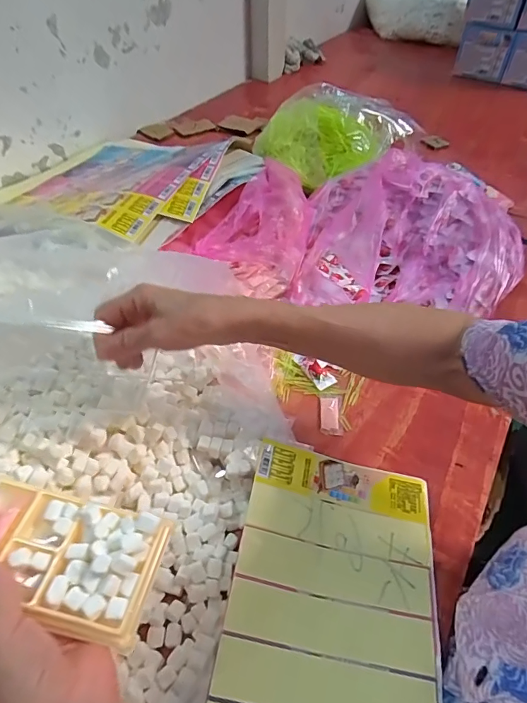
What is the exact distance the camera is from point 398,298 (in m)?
0.598

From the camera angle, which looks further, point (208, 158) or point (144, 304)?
point (208, 158)

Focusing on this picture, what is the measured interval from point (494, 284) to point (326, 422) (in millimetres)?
297

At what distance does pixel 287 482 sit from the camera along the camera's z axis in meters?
0.424

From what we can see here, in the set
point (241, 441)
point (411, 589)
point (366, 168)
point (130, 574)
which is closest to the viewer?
point (130, 574)

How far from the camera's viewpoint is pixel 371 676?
13.61 inches

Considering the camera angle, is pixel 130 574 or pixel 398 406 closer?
pixel 130 574

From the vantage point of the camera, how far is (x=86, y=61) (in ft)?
2.912

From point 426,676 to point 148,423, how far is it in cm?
31.6

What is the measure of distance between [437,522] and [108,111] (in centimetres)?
102.3

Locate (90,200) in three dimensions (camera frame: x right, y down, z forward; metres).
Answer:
(-0.257, -0.225, 0.653)

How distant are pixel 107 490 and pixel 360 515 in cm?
23.4

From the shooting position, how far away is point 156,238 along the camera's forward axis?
0.615m

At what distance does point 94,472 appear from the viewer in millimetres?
396

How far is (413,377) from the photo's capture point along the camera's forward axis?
0.385 metres

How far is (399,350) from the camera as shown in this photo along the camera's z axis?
37.0 centimetres

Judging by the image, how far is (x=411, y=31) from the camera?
1.629 m

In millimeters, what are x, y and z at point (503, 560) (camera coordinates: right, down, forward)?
(182, 158, 335)

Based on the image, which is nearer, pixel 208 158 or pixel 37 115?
pixel 208 158

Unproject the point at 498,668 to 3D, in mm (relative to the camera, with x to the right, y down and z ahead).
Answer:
(147, 198, 278)

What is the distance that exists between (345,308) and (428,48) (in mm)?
1672

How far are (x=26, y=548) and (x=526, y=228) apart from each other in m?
0.858

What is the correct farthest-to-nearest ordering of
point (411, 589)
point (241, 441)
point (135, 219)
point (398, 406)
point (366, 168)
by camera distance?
point (366, 168), point (135, 219), point (398, 406), point (241, 441), point (411, 589)
